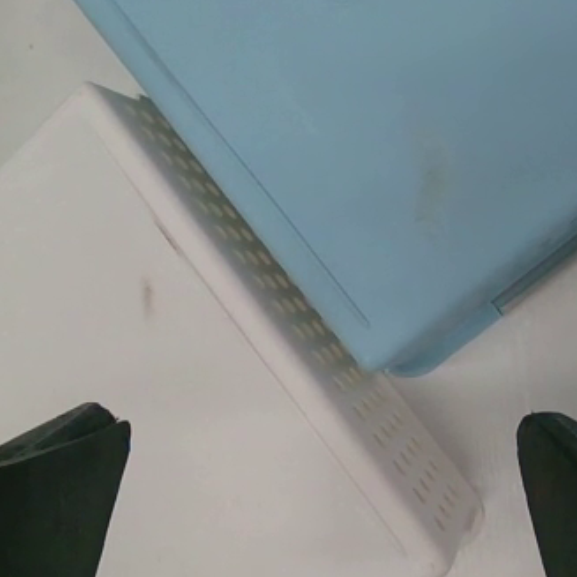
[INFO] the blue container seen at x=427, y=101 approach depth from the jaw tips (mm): 164
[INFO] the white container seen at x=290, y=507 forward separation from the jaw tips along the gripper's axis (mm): 51
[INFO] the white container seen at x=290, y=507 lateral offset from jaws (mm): left by 15
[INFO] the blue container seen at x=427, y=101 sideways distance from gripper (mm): right by 40
